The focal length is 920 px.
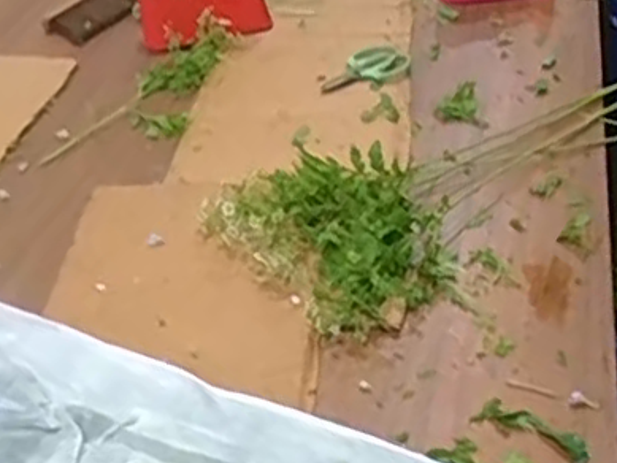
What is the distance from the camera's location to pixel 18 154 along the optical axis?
1.302 meters

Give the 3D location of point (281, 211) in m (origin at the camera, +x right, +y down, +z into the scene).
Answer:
(-0.029, -0.022, 1.026)

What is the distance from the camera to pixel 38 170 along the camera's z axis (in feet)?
4.183

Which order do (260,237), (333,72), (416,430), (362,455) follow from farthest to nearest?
(333,72), (260,237), (416,430), (362,455)

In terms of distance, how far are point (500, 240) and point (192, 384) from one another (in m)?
0.442

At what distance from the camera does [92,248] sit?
3.558 ft

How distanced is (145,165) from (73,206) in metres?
0.130

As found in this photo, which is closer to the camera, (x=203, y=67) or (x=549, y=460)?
(x=549, y=460)

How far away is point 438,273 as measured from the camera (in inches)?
40.78

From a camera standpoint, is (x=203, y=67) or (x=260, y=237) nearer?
(x=260, y=237)

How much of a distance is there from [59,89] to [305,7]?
0.422 metres

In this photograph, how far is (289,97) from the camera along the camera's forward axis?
4.451 ft

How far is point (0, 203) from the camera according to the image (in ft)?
3.999

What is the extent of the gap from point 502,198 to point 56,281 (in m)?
0.536

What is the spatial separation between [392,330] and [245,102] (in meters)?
0.506

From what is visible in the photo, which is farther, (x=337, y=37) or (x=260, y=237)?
(x=337, y=37)

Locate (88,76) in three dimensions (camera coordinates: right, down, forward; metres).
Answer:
(-0.335, -0.237, 1.457)

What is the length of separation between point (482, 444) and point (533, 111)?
0.604 m

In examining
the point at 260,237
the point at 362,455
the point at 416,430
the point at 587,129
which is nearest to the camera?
the point at 362,455

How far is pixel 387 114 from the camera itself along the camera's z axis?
50.26 inches

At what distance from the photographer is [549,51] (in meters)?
1.435

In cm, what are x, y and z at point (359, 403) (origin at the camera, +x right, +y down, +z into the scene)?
(5.0, 17.0, 90.4)

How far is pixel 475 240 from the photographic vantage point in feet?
3.558
